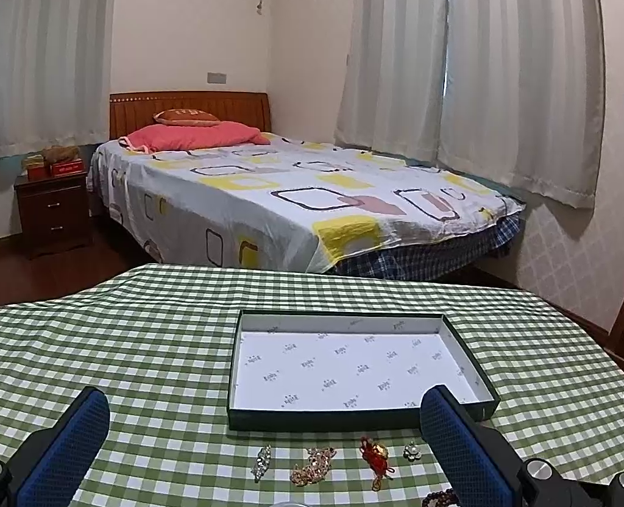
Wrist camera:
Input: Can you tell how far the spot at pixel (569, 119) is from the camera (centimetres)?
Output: I'd estimate 140.6 centimetres.
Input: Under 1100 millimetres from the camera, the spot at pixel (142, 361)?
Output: yes
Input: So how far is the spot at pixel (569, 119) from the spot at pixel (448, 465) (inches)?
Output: It comes to 75.8 inches.
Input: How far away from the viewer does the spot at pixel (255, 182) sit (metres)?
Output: Estimated at 1.235 metres.
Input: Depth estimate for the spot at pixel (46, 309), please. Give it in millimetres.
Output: 532 millimetres from the camera.
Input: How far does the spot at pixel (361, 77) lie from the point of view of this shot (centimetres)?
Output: Approximately 223.2 centimetres.
